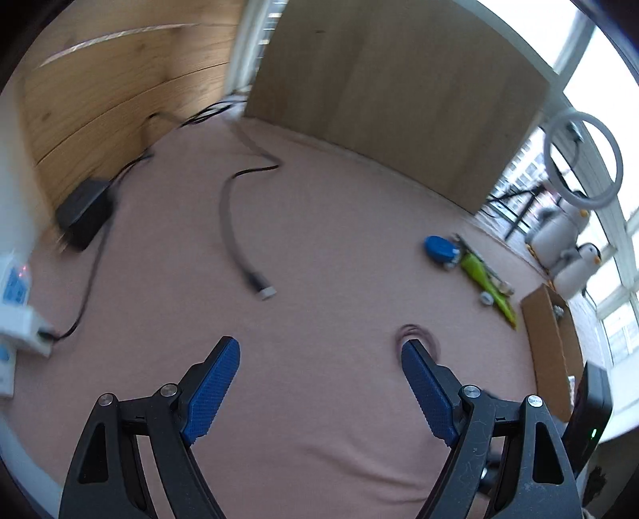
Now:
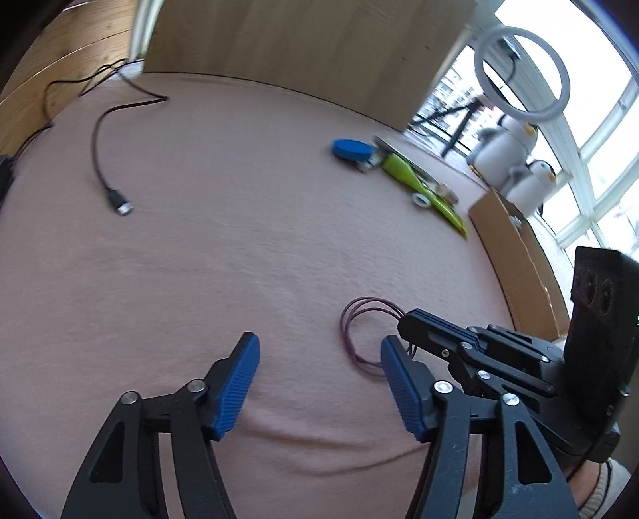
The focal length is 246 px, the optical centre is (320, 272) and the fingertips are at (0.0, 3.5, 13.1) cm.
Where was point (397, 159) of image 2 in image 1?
[473, 259]
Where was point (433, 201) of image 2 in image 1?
[496, 298]
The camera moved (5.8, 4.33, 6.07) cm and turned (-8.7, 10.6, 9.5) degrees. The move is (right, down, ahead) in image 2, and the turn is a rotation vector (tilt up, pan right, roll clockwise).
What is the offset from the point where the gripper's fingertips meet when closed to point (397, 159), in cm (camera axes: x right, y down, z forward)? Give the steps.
Match in image 1: (473, 259)
Lens distortion: too large to triangulate
Depth ≈ 27.8 cm
Right of the camera ≈ 9.8 cm
Down from the camera ≈ -14.3 cm
Offset = (right, down, depth) - fingertips = (9.8, -14.3, 27.8) - (0.0, 3.5, 13.1) = (9.8, -17.8, 14.7) cm
Would the fingertips close on that exact spot? no
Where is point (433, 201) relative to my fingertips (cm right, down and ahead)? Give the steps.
Match in image 1: (496, 298)
Lens distortion: too large to triangulate
Depth ≈ 28.9 cm
Right of the camera ≈ 14.9 cm
Down from the camera ≈ -9.3 cm
Offset = (right, down, depth) - fingertips = (14.9, -9.3, 28.9) - (0.0, 3.5, 13.1) = (14.9, -12.8, 15.8) cm
Would the fingertips close on that exact spot? no
